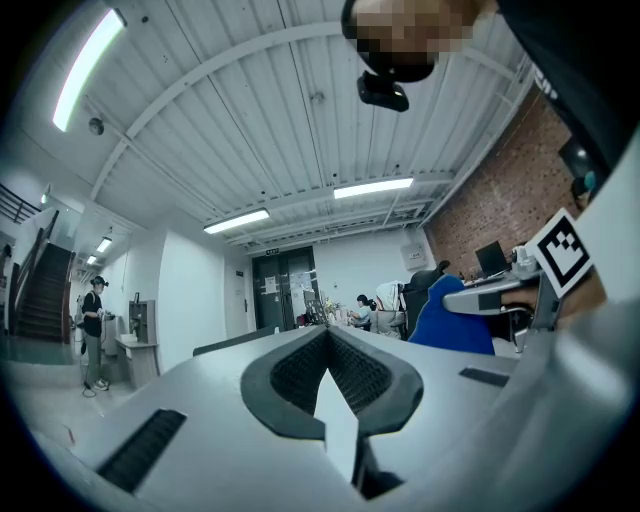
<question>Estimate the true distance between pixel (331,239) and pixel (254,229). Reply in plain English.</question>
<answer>roughly 1.89 m</answer>
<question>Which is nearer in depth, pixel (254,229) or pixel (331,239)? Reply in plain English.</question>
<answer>The closer one is pixel (254,229).</answer>
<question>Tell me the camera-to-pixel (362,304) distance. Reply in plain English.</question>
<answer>Roughly 2.55 m.</answer>
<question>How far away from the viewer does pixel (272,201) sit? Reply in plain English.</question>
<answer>Roughly 2.32 m.</answer>
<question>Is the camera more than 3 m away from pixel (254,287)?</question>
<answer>yes</answer>
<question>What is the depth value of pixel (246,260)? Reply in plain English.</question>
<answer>About 3.75 m.</answer>
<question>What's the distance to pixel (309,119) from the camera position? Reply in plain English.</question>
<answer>Its depth is about 1.24 m.</answer>
